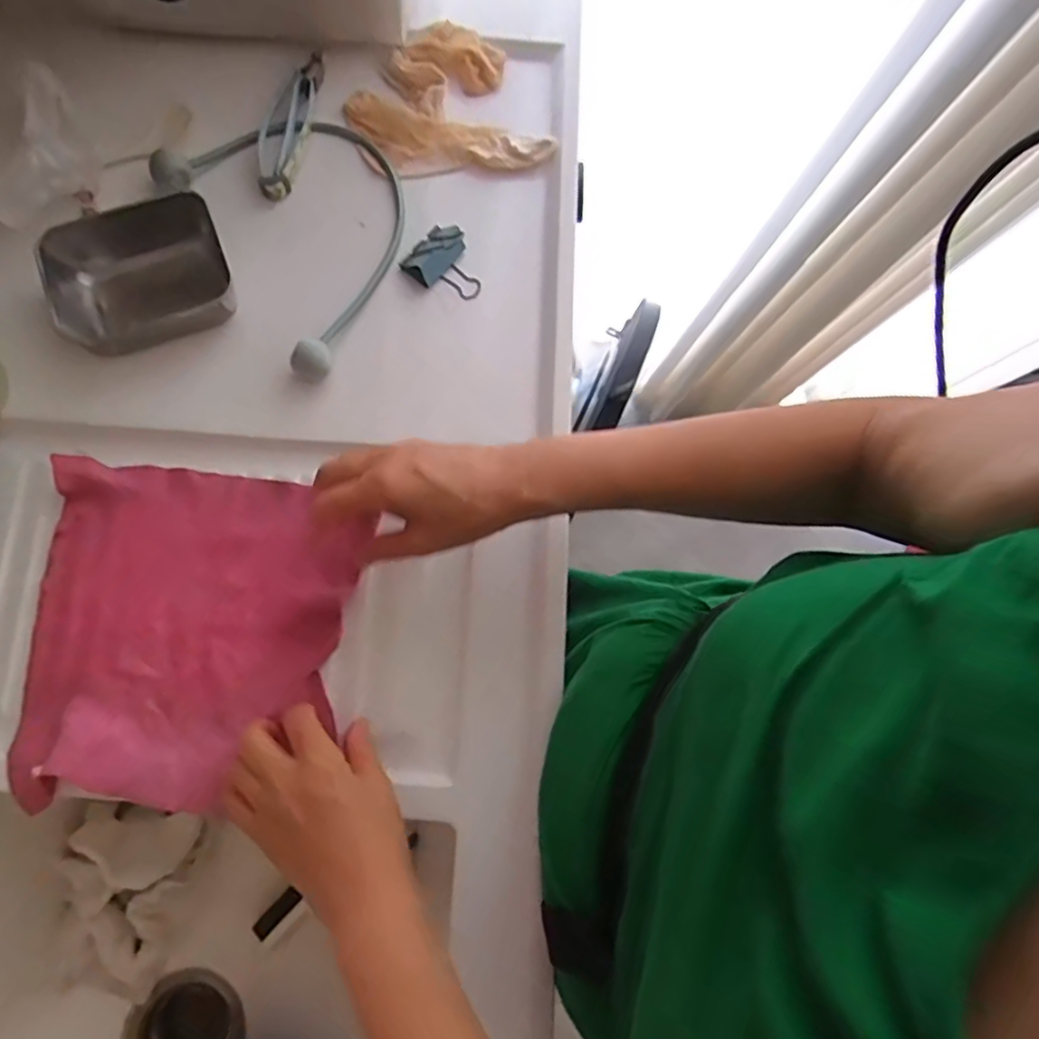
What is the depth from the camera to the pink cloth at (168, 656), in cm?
46.3
